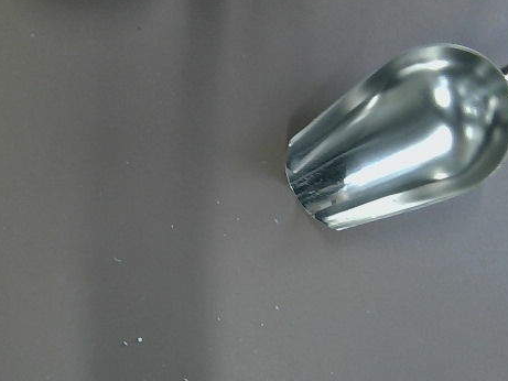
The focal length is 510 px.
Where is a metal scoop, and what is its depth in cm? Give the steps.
Location: (401, 134)
Opposite edges: (406, 52), (488, 175)
Apparent span = √((488 − 406)² + (175 − 52)²) = 148 px
True span ≈ 9.6 cm
Depth = focal length × true span / apparent span = 510 × 9.6 / 148 = 33.1 cm
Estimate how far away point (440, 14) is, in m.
0.355
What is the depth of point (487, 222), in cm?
35.8
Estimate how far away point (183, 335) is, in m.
0.371
